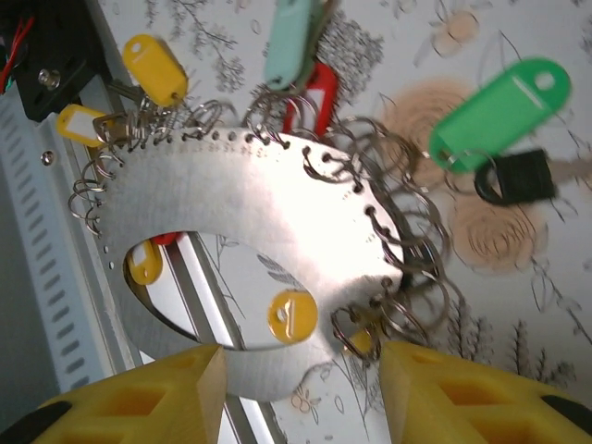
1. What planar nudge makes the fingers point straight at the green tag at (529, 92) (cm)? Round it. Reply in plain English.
To face the green tag at (529, 92) head-on, the hand should translate 8 cm right and 6 cm up.
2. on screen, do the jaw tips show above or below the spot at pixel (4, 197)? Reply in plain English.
In the photo, the jaw tips are below the spot at pixel (4, 197).
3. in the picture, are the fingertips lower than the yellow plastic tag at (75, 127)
Yes.
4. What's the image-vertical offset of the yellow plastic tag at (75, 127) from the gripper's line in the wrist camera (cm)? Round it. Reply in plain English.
In the end effector frame, the vertical misalignment between the approach axis and the yellow plastic tag at (75, 127) is 3 cm up.
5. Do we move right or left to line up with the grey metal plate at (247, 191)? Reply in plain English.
Aligning the TCP with the grey metal plate at (247, 191) requires a shift to the left.
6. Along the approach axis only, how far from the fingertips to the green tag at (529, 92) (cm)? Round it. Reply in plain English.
The forward offset of the green tag at (529, 92) from the gripper's fingertips along the gripper's pointing direction is 6 cm.
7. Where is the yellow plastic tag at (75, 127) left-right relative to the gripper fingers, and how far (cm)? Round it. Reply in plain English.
The left/right gap between the gripper fingers and the yellow plastic tag at (75, 127) measures 14 cm left.
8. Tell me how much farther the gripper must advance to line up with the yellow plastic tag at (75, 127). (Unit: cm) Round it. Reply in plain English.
Along the gripper's pointing direction, the yellow plastic tag at (75, 127) lies ahead of the fingertips by 15 cm.
